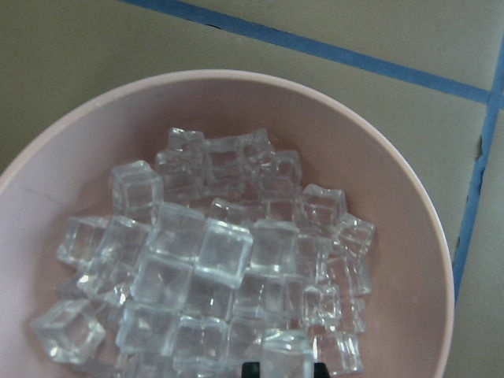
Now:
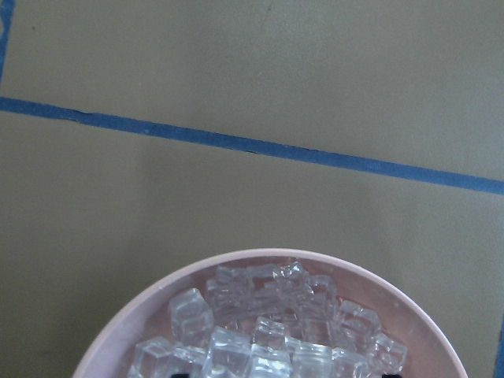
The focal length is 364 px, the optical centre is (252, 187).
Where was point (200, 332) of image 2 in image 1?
[147, 208]
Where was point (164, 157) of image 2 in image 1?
[112, 21]
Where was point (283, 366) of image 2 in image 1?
[241, 237]
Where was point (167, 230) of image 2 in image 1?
hidden
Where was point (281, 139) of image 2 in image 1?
[248, 16]
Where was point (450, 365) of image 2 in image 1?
[425, 222]
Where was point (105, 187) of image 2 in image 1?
[37, 50]
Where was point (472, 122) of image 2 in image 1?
[445, 21]
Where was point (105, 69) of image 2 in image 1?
out of view
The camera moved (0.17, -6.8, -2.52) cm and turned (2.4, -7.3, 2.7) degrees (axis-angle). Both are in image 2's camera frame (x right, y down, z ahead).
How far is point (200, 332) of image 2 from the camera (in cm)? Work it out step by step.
In image 1: (147, 208)
Lens distortion: small
With the camera's turn undone = (147, 208) rotated by (-2.4, 7.3, -2.7) degrees = (197, 226)
Disparity in y = 226 - 332 = -106 px
Pixels from centre = 226 - 187 = 39 px
Depth = (focal length * move down - pixels from centre * move ahead) / disparity = (364 * (-6.8) - 39 * (-2.52)) / (-106) = (-2475.2 - (-98.28)) / (-106) = -2376.92 / (-106) = 22.4 cm
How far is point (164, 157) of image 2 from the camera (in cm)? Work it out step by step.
In image 1: (112, 21)
Lens distortion: small
With the camera's turn undone = (112, 21) rotated by (-2.4, 7.3, -2.7) degrees = (158, 51)
Disparity in y = 51 - 157 = -106 px
Pixels from centre = 51 - 187 = -136 px
Depth = (focal length * move down - pixels from centre * move ahead) / disparity = (364 * (-6.8) - (-136) * (-2.52)) / (-106) = (-2475.2 - 342.72) / (-106) = -2817.92 / (-106) = 26.6 cm
